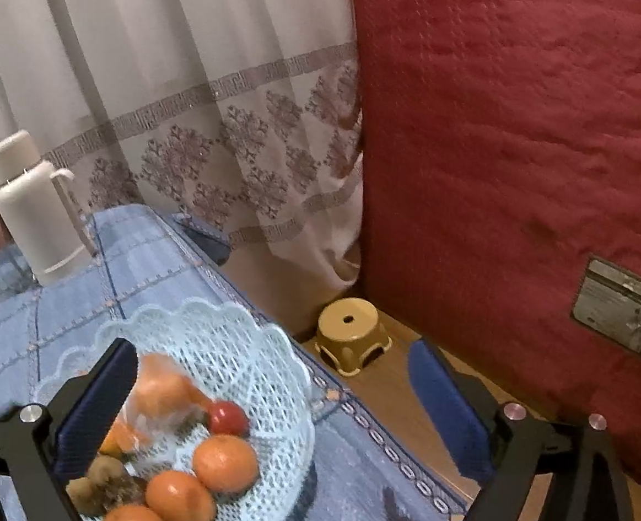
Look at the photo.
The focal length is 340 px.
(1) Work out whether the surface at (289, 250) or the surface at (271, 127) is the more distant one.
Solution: the surface at (289, 250)
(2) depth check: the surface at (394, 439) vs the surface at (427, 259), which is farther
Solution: the surface at (427, 259)
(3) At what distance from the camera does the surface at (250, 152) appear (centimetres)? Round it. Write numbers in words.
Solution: seventy-eight centimetres
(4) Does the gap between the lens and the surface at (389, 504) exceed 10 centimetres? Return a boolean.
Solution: true
